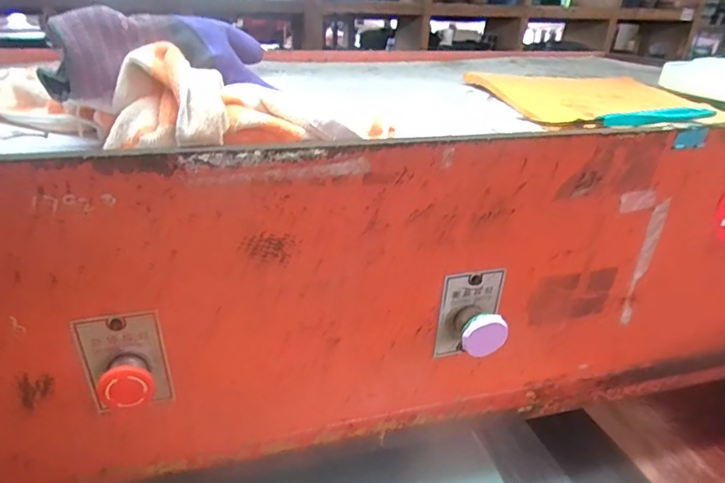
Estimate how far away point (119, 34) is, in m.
0.341
